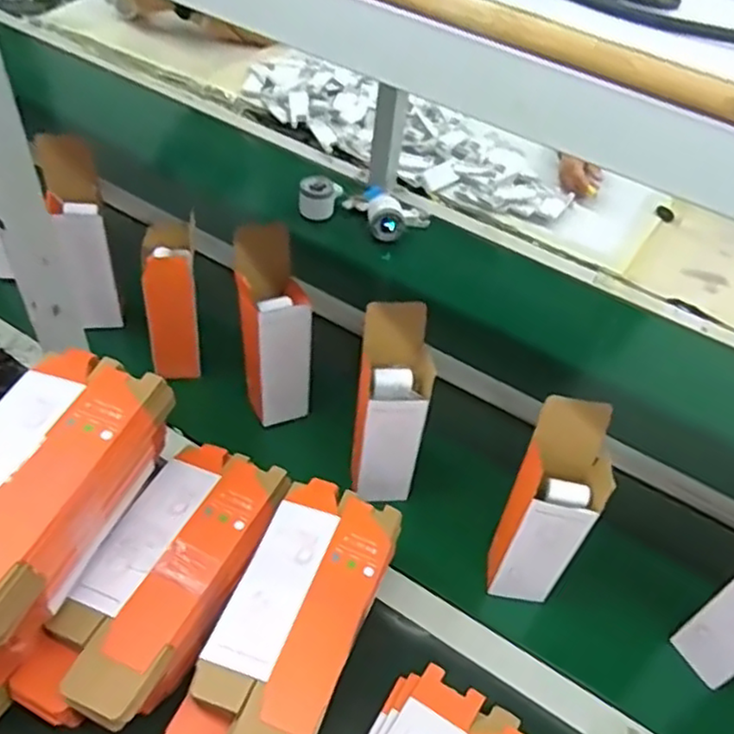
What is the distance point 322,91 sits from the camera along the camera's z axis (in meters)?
1.570

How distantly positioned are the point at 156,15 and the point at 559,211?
118.7 centimetres

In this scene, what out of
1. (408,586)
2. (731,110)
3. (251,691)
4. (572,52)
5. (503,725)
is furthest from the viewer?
(408,586)

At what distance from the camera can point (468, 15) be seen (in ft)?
1.241

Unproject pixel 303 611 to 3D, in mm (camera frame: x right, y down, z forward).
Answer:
(-57, 220, 584)

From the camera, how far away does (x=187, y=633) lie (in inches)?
22.65

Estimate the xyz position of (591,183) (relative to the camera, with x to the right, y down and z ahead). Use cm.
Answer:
(43.7, -34.8, 137.4)

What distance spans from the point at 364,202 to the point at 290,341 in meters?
0.536

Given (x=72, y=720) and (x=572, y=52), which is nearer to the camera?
(x=572, y=52)

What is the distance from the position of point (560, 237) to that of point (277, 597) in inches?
37.01

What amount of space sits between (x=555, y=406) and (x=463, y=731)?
31.0 centimetres

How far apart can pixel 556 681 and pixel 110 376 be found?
529mm

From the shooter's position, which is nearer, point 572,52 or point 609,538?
point 572,52

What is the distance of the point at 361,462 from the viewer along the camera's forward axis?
736 mm

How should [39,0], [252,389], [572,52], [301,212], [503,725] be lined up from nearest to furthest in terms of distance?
[572,52], [503,725], [252,389], [301,212], [39,0]

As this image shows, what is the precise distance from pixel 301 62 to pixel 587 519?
1.445 metres

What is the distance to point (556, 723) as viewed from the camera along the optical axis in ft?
2.044

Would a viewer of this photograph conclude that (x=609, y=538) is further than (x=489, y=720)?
Yes

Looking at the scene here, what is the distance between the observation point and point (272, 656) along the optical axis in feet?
1.811

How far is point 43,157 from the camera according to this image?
0.866 m

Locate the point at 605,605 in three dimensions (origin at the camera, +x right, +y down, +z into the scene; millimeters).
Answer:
(279, 279, 755)

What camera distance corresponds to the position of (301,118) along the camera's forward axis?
58.38 inches

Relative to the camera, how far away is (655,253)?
1.280 meters
